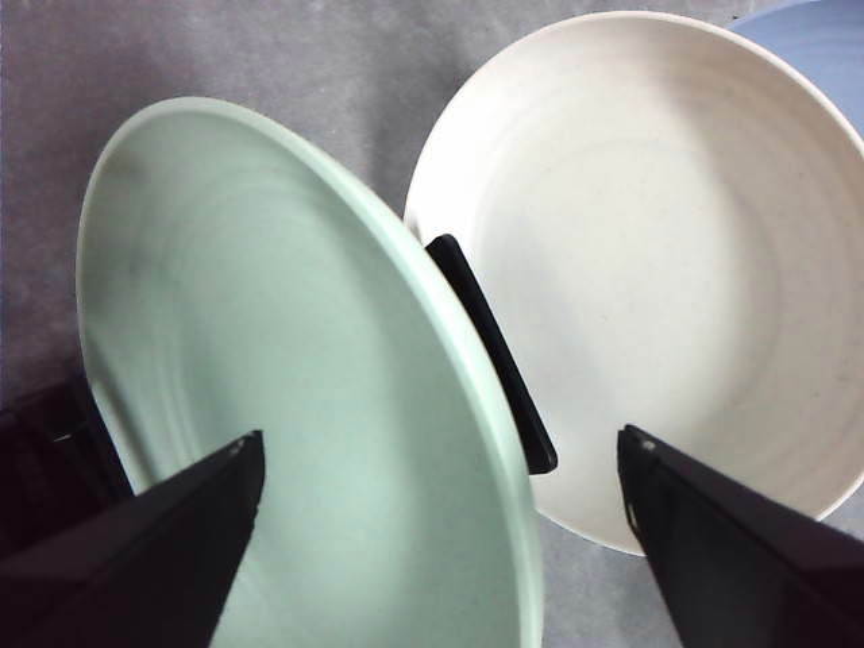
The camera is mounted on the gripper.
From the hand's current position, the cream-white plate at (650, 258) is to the right.
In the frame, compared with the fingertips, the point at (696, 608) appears lower.
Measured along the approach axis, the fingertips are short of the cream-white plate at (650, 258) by 109 mm.
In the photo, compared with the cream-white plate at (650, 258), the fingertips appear lower.
